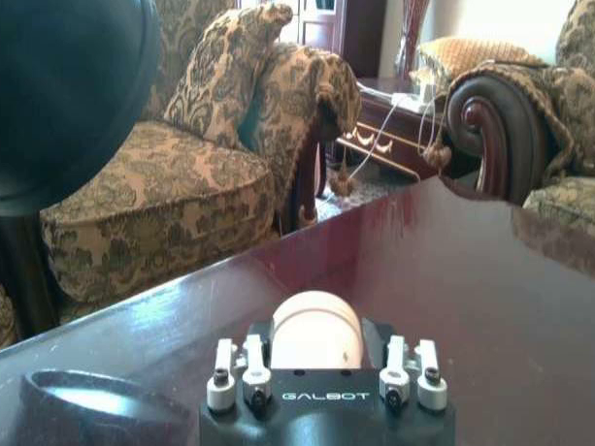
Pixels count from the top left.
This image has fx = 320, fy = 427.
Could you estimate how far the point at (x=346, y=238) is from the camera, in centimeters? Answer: 47.9 centimeters
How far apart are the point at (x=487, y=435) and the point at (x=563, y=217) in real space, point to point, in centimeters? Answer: 85.3 centimeters
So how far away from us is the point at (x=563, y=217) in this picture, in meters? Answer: 0.858 meters
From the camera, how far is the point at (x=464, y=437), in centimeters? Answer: 24.5 centimeters
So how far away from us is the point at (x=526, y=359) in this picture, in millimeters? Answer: 313 millimeters
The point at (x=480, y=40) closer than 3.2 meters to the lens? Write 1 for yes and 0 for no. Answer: 1
